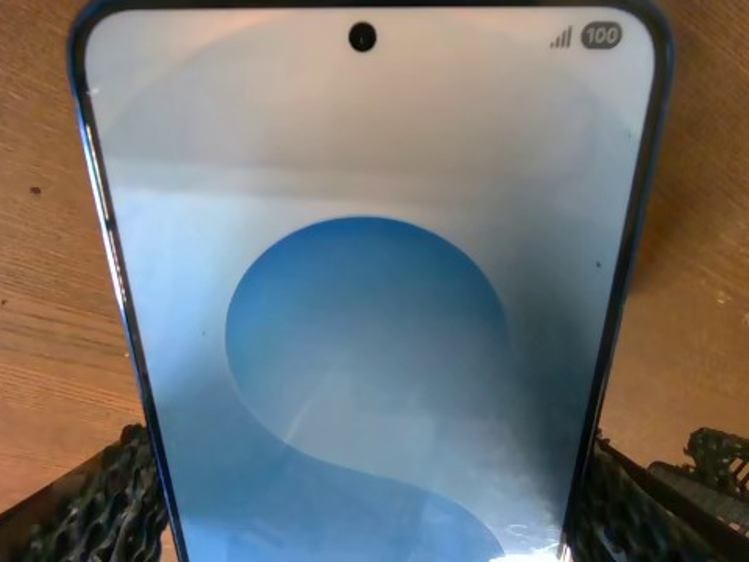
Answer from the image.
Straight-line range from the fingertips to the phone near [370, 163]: 5.7 cm.
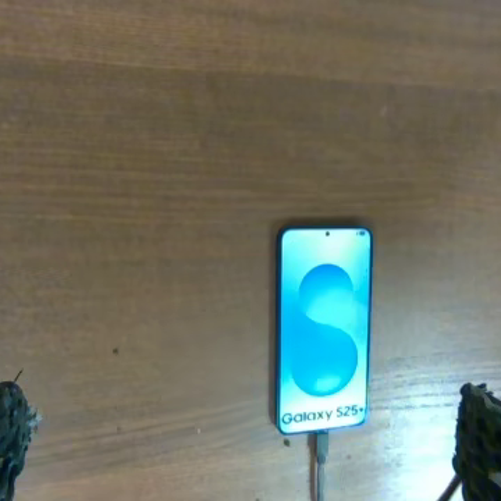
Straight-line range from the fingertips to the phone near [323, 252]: 24.9 cm.
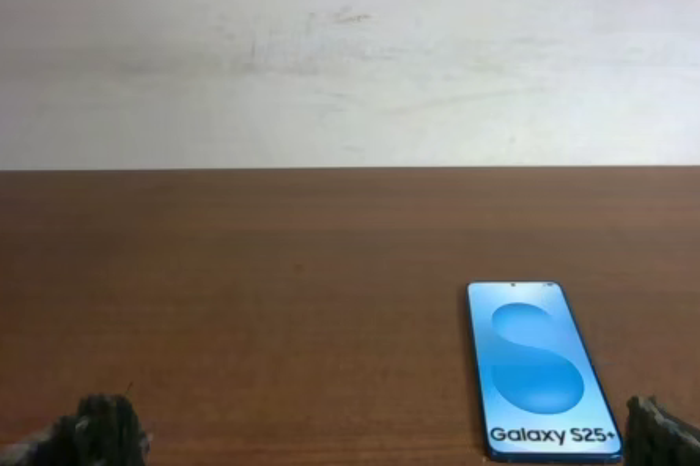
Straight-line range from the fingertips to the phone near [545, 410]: 23.3 cm.
